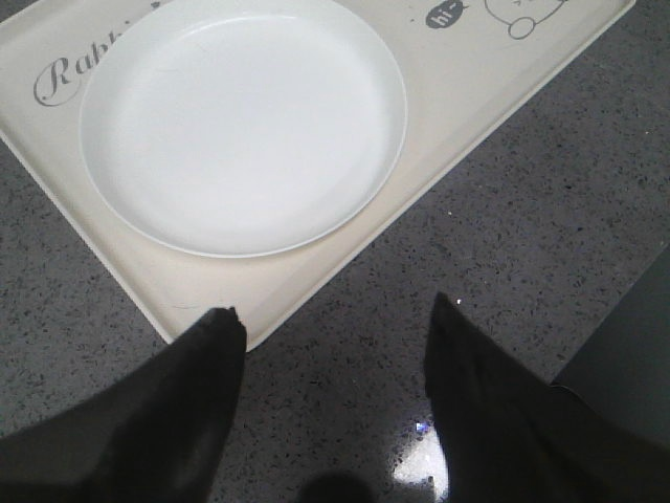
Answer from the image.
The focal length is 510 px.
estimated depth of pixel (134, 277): 11 inches
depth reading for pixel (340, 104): 12 inches
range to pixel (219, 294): 11 inches
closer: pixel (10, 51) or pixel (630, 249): pixel (630, 249)
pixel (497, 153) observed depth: 12 inches
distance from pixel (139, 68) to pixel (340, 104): 5 inches
